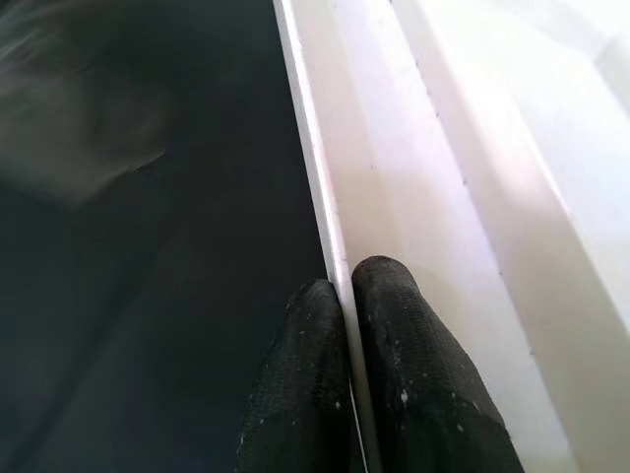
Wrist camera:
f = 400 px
**Question:** Guess how far the point at column 436, row 225 is from the lens.
**Answer:** 0.146 m

**Question:** Guess how far the point at column 352, row 334 is from the lens.
**Answer:** 0.082 m

**Question:** Guess how far the point at column 356, row 397 is from the lens.
**Answer:** 0.077 m

**Question:** Guess how far the point at column 375, row 439 is from the lens.
**Answer:** 0.063 m

**Question:** Guess how far the point at column 410, row 255 is from the lens.
**Answer:** 0.136 m

**Question:** Guess how far the point at column 468, row 294 is from the lens.
**Answer:** 0.135 m

**Question:** For the log: distance between the point at column 561, row 429 and the point at column 410, row 255?
**Answer:** 0.067 m

